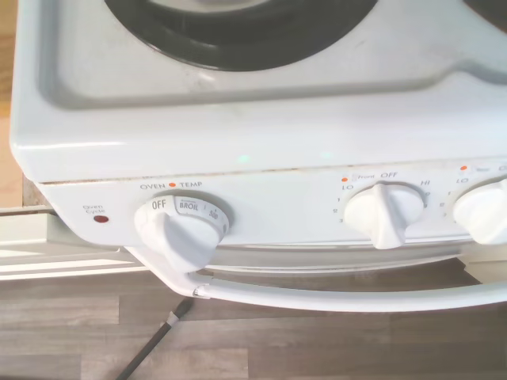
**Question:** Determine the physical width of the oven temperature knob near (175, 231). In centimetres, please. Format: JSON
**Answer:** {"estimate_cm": 5.5}

